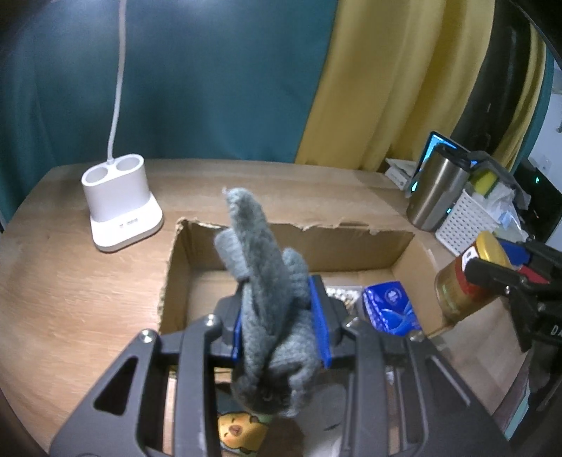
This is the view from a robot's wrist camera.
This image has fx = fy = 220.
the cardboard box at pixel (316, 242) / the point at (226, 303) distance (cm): 13
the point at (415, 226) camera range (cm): 36
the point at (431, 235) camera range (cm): 35
